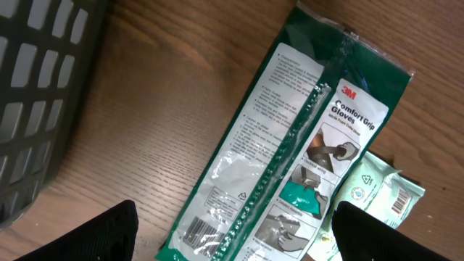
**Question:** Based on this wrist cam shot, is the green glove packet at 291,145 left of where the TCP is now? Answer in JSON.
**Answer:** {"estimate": false}

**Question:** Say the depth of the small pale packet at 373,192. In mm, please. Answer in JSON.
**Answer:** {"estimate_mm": 237}

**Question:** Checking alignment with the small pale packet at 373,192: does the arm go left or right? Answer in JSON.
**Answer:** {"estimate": "right"}

